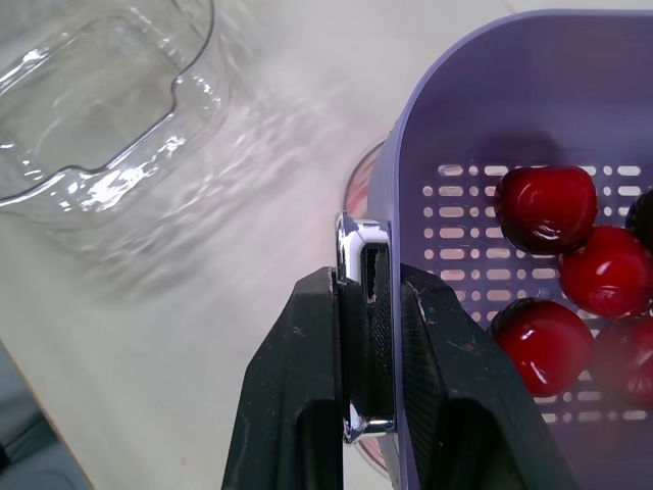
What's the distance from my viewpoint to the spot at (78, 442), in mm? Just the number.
218
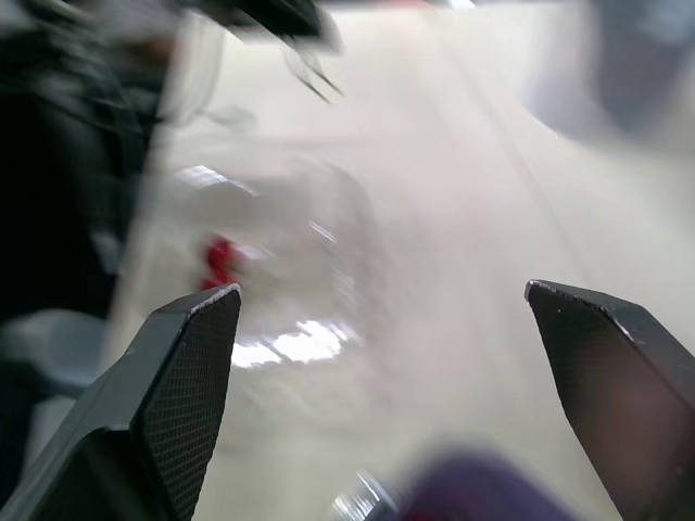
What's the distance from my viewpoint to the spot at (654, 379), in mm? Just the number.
61
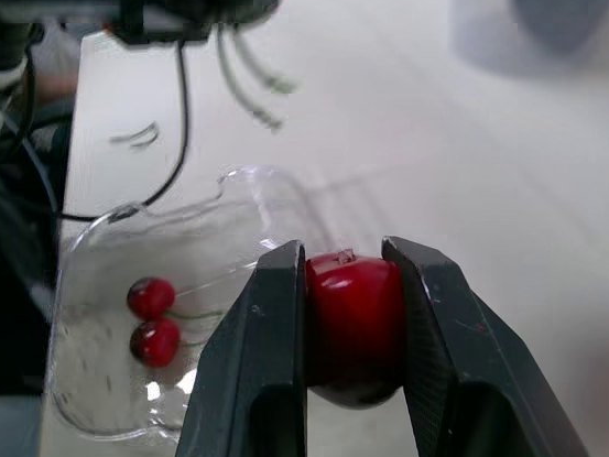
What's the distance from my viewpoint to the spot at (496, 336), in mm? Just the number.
63
